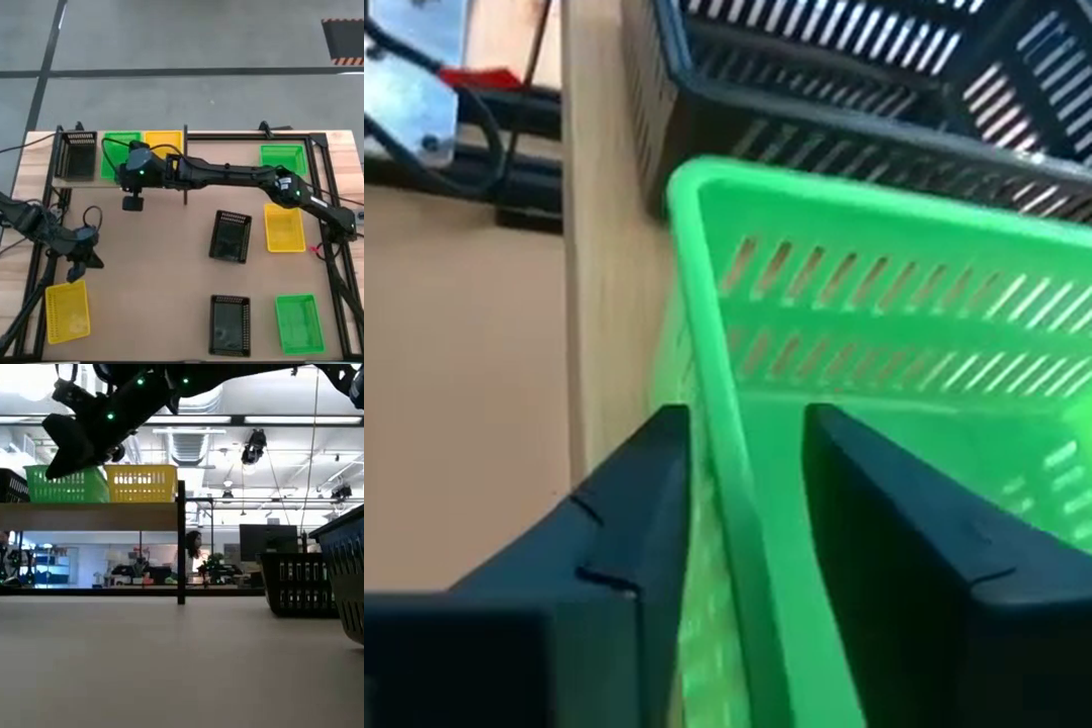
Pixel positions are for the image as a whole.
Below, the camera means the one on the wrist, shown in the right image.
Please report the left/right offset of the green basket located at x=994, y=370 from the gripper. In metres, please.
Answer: right: 0.073 m
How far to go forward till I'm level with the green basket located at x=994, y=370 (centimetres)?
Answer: 9.3 cm
